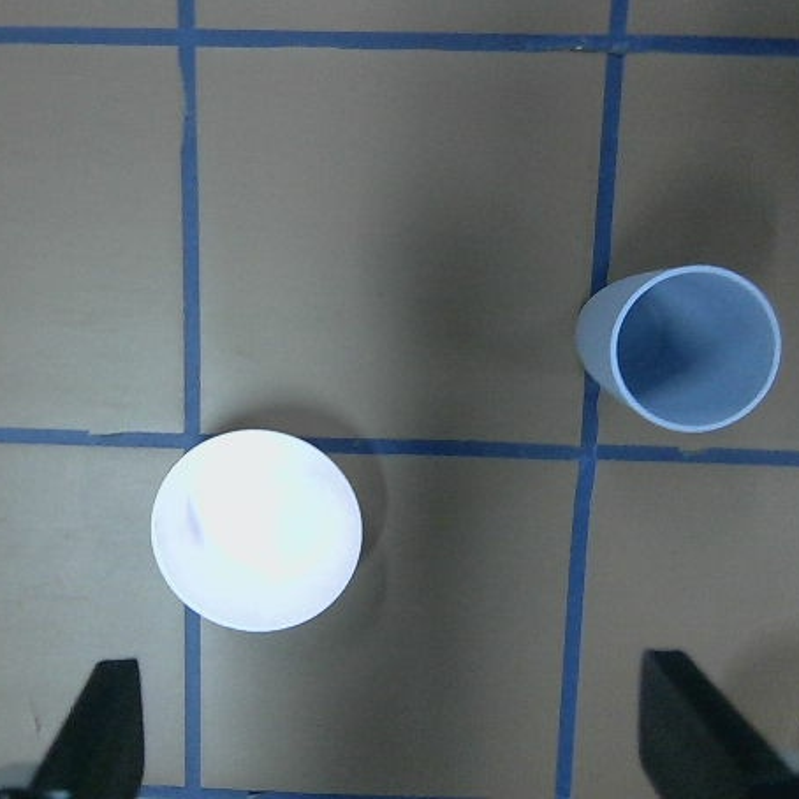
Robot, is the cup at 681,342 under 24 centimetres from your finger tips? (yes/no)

no

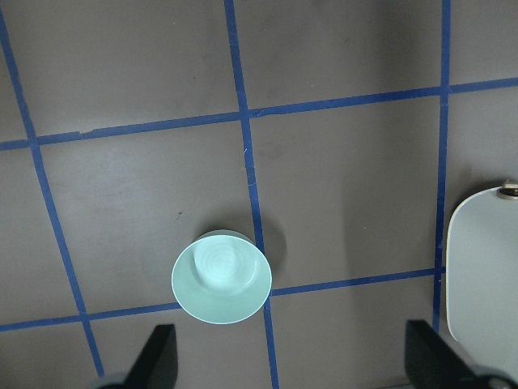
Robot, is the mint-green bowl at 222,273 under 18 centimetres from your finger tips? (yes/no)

no

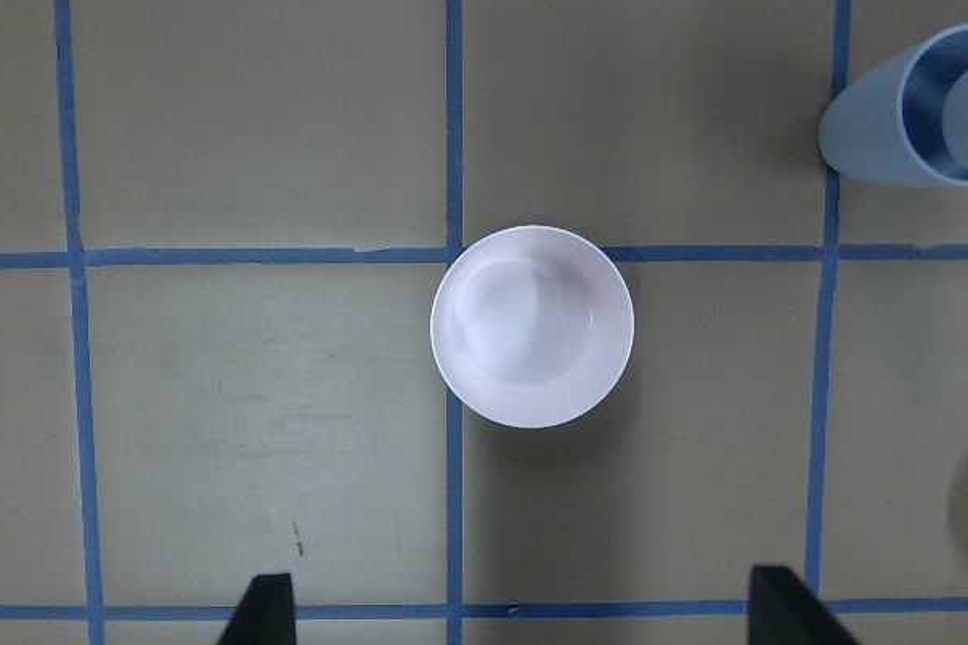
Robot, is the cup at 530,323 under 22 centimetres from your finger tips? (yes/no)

no

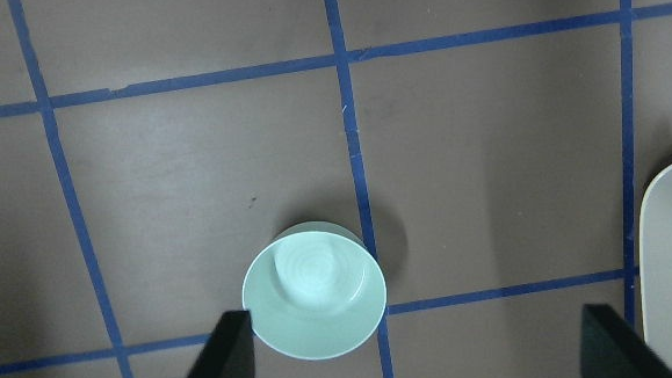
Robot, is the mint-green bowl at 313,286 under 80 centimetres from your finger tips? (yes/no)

yes

